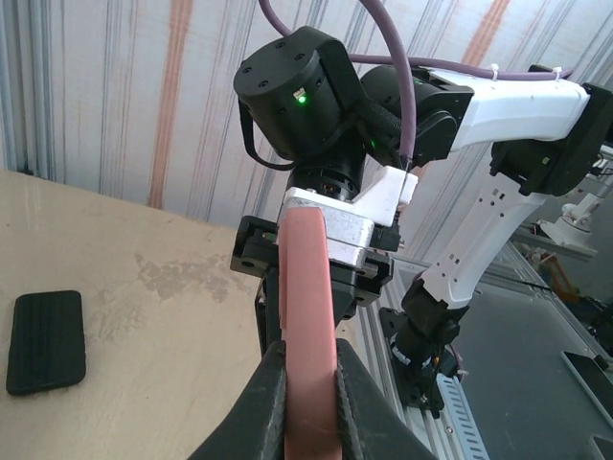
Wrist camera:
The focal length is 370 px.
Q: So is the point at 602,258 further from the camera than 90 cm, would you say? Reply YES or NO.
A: YES
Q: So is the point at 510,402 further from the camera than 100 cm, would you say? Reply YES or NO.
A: NO
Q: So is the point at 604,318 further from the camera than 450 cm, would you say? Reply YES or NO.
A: NO
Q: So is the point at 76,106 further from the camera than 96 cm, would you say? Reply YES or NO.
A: NO
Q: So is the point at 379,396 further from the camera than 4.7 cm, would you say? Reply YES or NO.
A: YES
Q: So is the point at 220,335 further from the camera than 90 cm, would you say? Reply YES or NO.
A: NO
